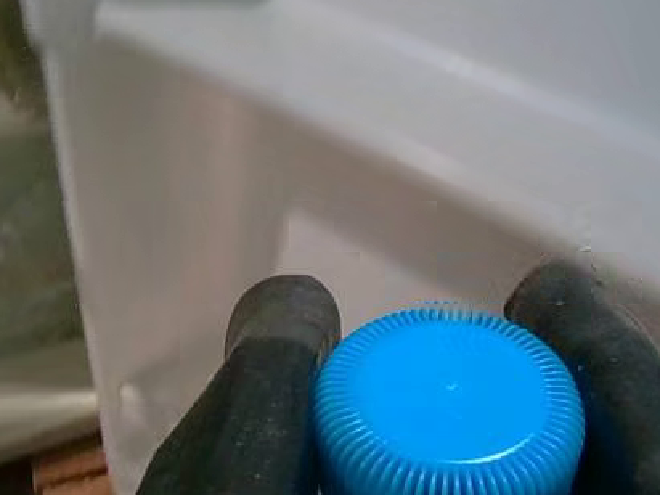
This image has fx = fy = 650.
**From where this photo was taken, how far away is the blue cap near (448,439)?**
about 6.3 cm

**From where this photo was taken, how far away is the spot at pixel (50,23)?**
about 25.5 cm

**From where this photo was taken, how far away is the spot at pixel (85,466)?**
about 58.8 cm

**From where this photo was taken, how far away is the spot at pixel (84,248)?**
about 32.8 cm

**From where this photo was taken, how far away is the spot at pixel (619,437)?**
about 6.2 cm

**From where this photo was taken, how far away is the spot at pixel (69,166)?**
about 29.6 cm

